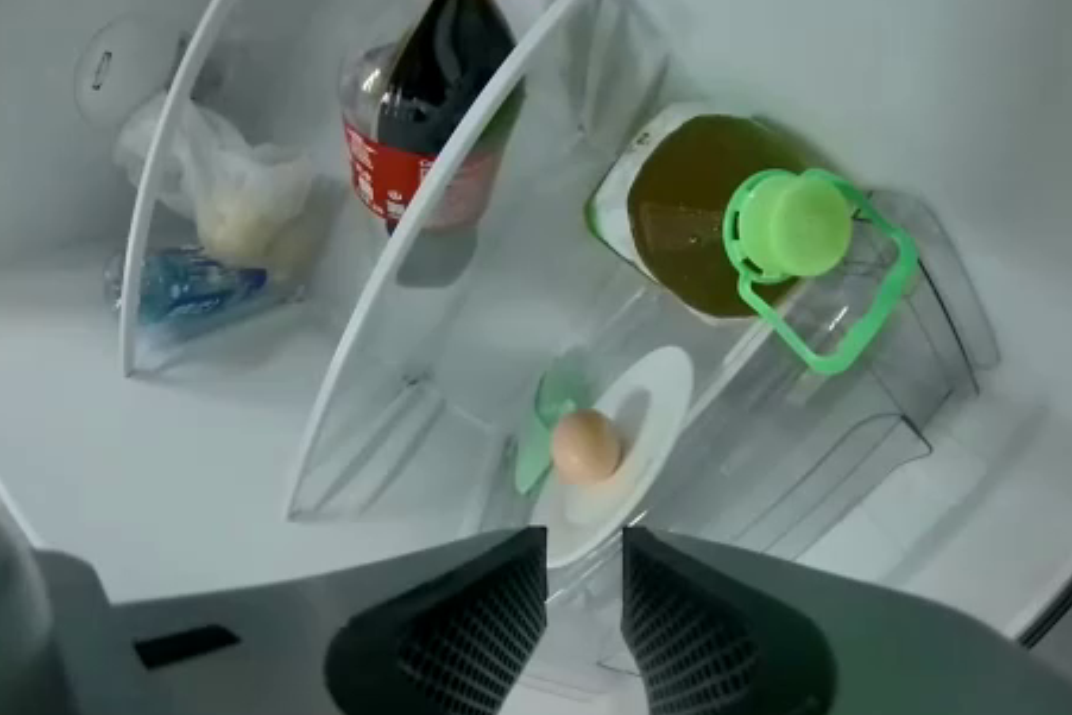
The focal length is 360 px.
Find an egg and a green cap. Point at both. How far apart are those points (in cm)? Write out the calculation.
Egg: pixel (585, 440), depth ≈ 19.4 cm
Green cap: pixel (797, 219), depth ≈ 9.1 cm
Difference across the image ≈ 10.3 cm
Depth difference = 19.4 - 9.1 = 10.3 cm
Straight-line distance = √(difference across the image² + depth difference²) = √(10.3² + 10.3²) = 14.6 cm
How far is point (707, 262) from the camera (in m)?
0.133
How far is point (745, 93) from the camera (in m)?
0.150
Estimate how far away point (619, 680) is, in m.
0.237
